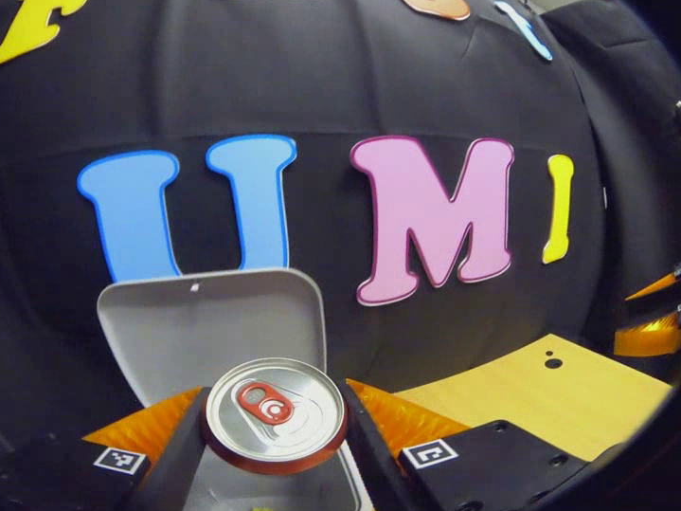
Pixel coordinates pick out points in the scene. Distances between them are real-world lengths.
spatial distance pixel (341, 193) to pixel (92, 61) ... 50.3 centimeters.
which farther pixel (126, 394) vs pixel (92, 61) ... Pixel (126, 394).
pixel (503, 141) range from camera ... 52.4 centimeters.
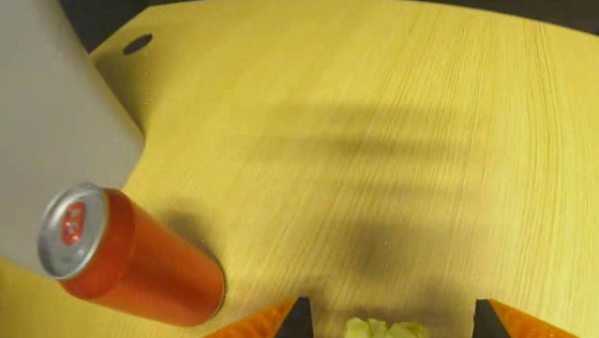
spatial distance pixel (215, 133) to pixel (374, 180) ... 15.0 centimeters.
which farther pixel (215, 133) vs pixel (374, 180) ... Pixel (215, 133).
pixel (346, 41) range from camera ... 33.3 centimeters.
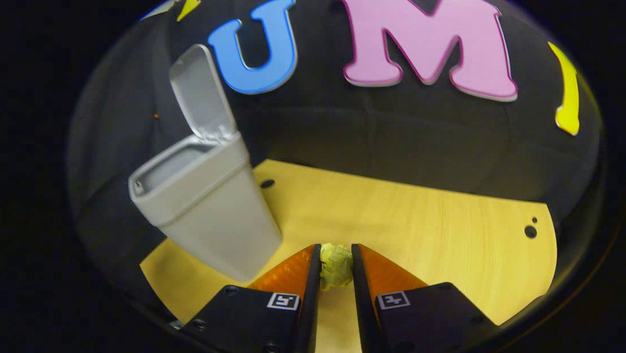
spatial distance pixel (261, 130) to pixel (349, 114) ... 33.2 centimeters.
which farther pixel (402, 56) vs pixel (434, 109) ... Pixel (434, 109).
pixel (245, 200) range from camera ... 28.2 centimeters.
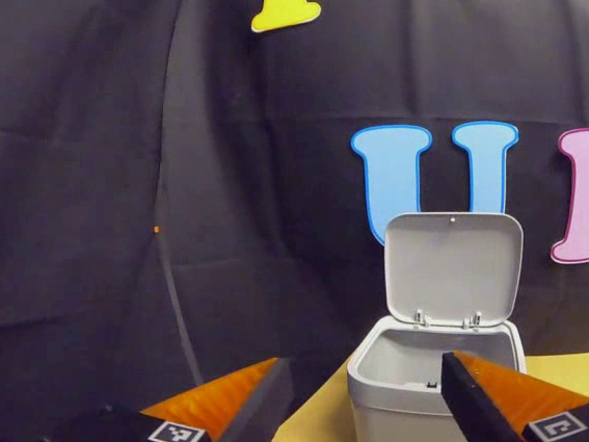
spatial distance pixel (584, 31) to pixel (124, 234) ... 112.6 centimeters.
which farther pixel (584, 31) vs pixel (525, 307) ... Pixel (525, 307).
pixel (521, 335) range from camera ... 62.6 centimeters.
